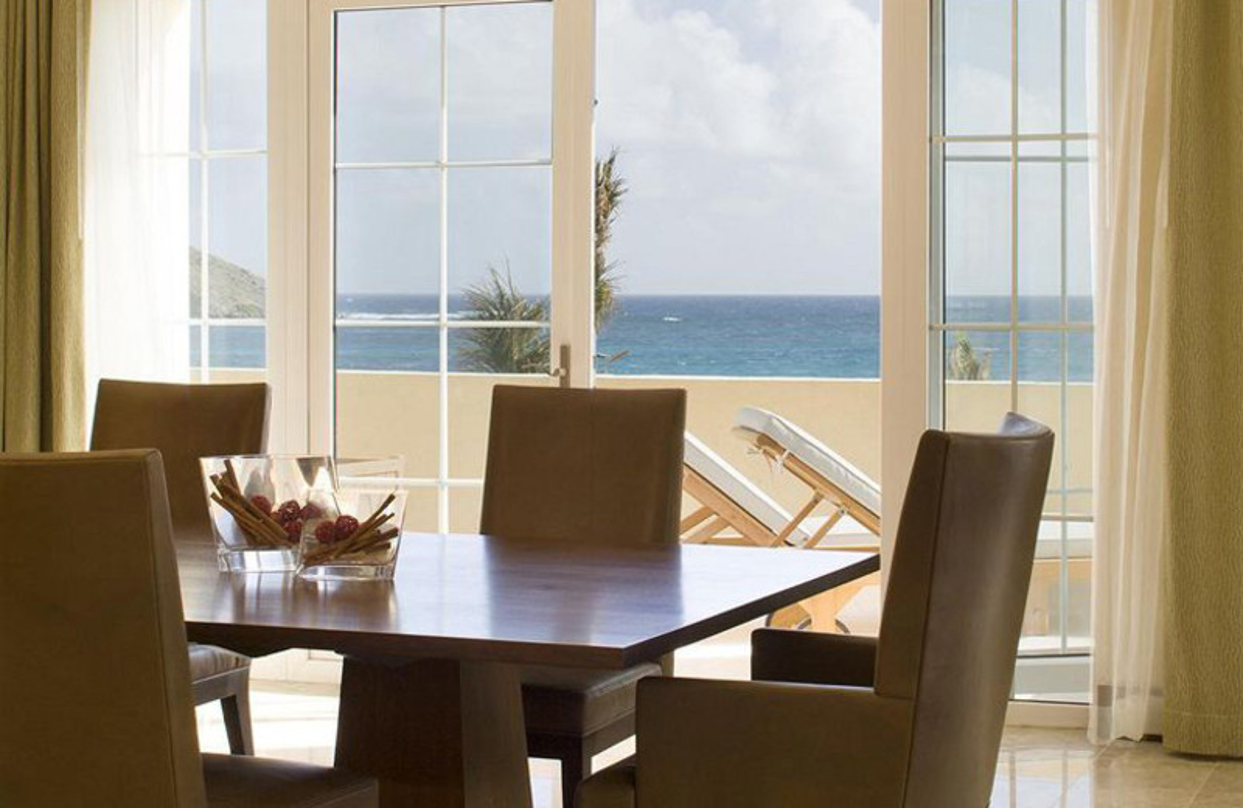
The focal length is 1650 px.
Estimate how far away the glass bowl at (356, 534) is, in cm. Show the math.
Edge pixels: (301, 534), (402, 534)
Physical span ≈ 16.4 cm
Span in pixels = 402 − 301 = 101 px
Depth = focal length × physical span ÷ span in pixels = 1650 × 16.4 ÷ 101 = 267.9 cm
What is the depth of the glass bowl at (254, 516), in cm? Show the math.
Edge pixels: (209, 512), (339, 512)
Physical span ≈ 21.9 cm
Span in pixels = 339 − 209 = 130 px
Depth = focal length × physical span ÷ span in pixels = 1650 × 21.9 ÷ 130 = 278.0 cm
